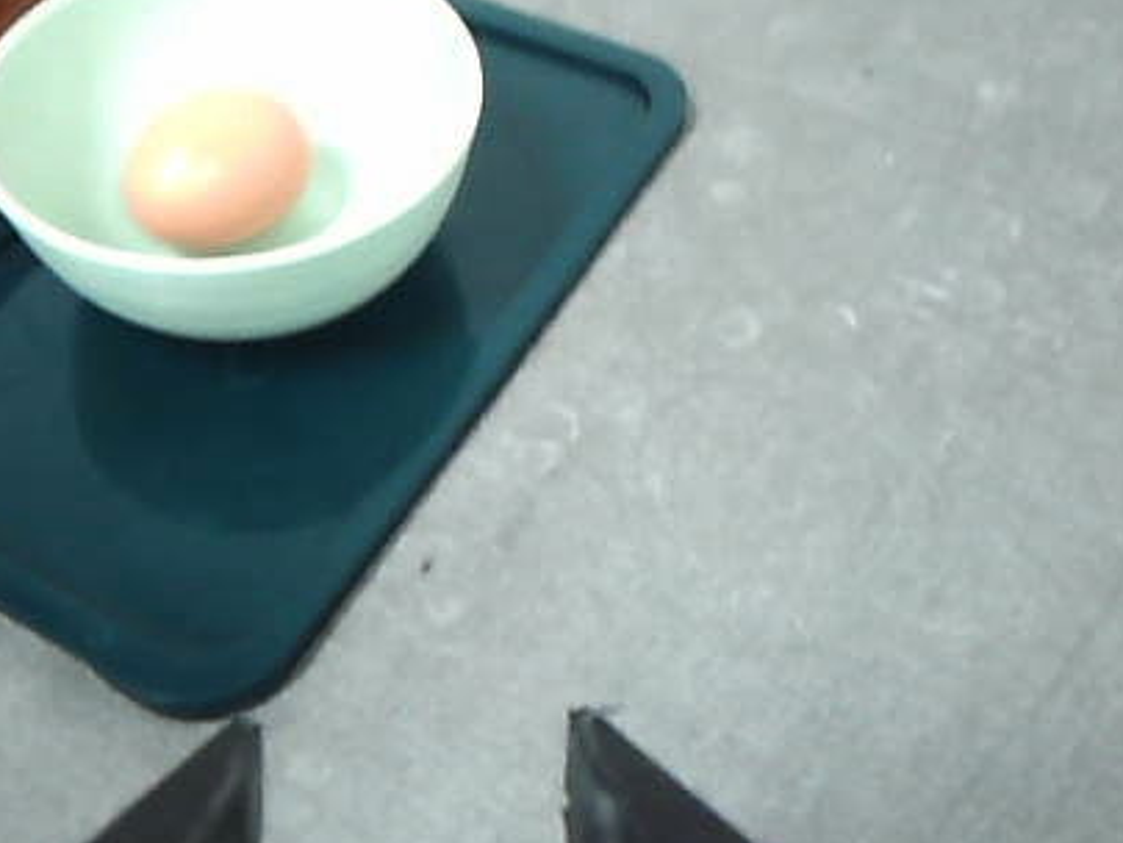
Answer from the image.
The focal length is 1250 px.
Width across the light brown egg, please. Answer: ~5.4 cm
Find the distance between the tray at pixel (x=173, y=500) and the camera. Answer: ~32.4 cm
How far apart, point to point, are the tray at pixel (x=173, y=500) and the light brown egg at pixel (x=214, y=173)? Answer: ~9.2 cm
